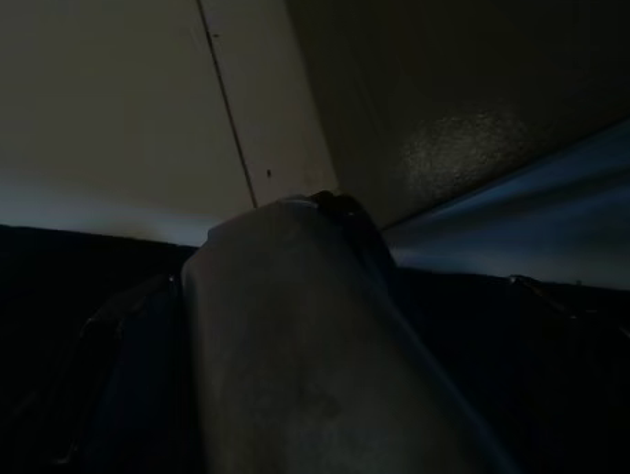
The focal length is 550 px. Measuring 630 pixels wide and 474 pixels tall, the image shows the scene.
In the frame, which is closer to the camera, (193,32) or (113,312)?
(113,312)

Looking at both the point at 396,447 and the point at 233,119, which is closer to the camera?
the point at 396,447

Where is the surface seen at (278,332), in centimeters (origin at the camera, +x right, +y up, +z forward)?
(-0.6, -1.6, 9.2)

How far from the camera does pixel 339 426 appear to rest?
7.6cm

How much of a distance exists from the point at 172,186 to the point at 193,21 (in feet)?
0.517

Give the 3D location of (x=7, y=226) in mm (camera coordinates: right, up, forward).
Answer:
(-258, 9, 453)

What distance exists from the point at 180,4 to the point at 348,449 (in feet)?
1.679

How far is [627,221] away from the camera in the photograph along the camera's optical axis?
54.0cm

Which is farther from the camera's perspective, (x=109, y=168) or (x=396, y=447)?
(x=109, y=168)

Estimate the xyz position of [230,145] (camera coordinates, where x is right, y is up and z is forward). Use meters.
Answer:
(-0.077, 0.083, 0.496)

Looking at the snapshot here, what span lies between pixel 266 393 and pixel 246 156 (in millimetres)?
428

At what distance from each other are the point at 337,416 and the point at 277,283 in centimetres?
3.2

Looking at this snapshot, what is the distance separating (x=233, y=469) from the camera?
7.8 cm

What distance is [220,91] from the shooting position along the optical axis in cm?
50.1

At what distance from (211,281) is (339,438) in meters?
0.049

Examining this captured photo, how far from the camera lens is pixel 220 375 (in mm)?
90

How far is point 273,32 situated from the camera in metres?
0.512

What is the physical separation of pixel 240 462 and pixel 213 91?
460mm

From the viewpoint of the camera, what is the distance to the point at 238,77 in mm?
504

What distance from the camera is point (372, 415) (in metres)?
0.077

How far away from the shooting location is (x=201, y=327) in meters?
0.102
